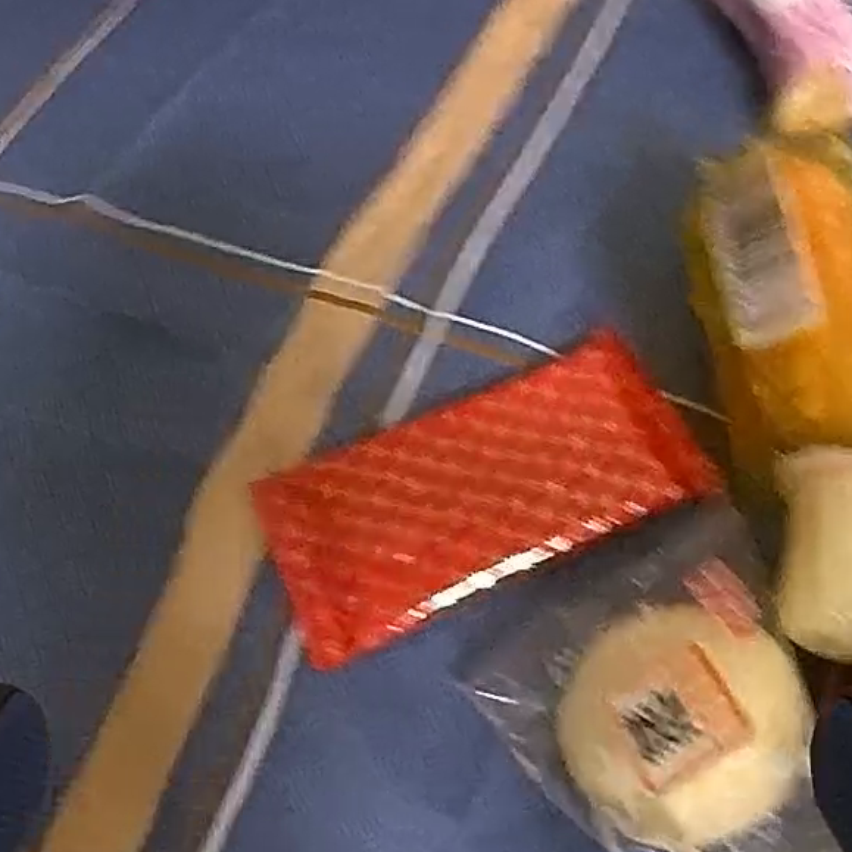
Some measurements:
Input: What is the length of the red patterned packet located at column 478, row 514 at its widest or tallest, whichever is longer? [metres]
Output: 0.119m
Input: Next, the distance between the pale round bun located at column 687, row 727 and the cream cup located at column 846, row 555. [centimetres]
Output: 5.1cm
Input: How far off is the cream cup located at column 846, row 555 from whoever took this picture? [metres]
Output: 0.180m
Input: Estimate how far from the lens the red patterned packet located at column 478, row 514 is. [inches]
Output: 9.4in
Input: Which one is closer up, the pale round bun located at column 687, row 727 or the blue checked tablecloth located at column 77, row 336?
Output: The pale round bun
